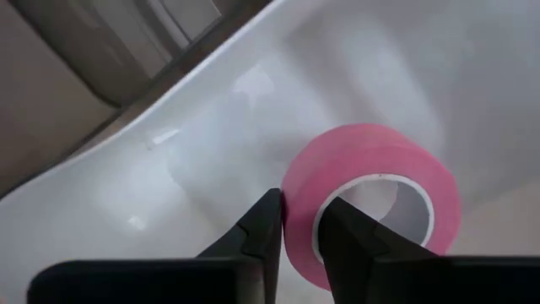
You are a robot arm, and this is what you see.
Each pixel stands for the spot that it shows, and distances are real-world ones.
dist the point at <281, 76> to the point at <82, 39>: 9.4 centimeters.
the point at <521, 210> compared to the pink tape roll at <370, 152>, nearer: The pink tape roll at <370, 152>.
the point at <140, 216>/the point at <362, 57> farther from lens: The point at <140, 216>.
viewer distance to the point at <246, 163>: 13.6 centimeters.
point-to-point distance the pink tape roll at <370, 152>–the point at <140, 216>: 13.8 centimeters.
